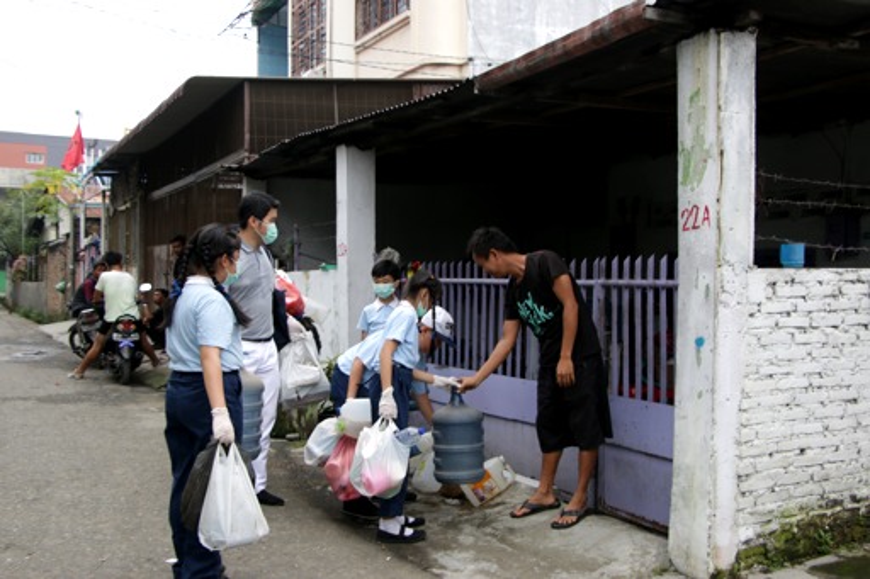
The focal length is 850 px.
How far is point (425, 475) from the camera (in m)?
6.023
